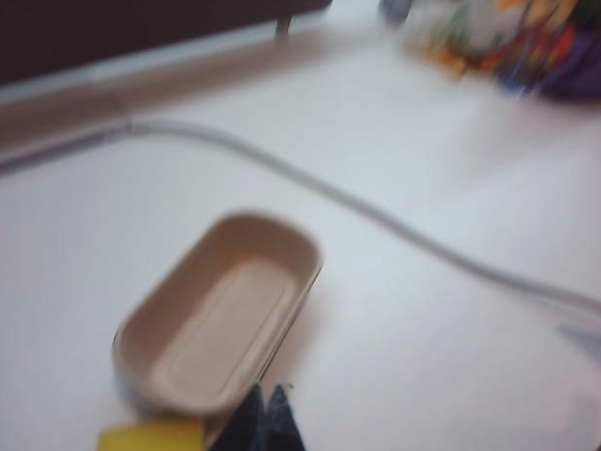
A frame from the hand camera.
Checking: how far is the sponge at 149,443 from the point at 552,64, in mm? It's about 738 millimetres.
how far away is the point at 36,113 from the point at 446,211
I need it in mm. Straight line: 522 millimetres.
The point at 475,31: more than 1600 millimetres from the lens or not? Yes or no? No.
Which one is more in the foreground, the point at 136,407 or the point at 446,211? The point at 136,407 is closest.
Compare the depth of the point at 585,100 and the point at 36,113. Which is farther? the point at 585,100
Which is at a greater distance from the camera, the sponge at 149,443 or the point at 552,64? The point at 552,64 lies farther out.
